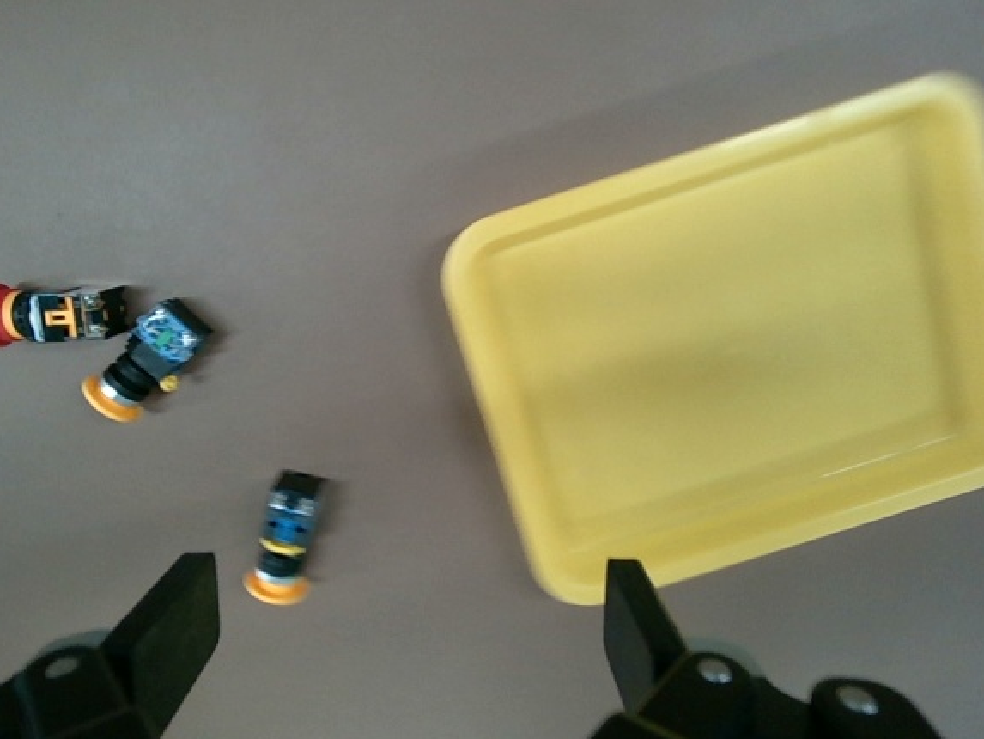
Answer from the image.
**What's the offset between my fingertips and the yellow tray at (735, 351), per axis of my own frame in cm?**
The fingertips need to go 19.3 cm to the right, 1.6 cm up and 27.4 cm forward.

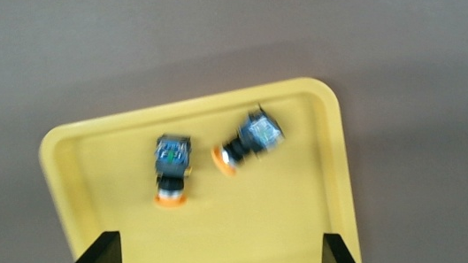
**What's the offset between my fingertips and the yellow tray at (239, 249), per axis of my own frame in cm?**
The fingertips need to go 0.2 cm to the right, 13.6 cm down and 25.2 cm forward.

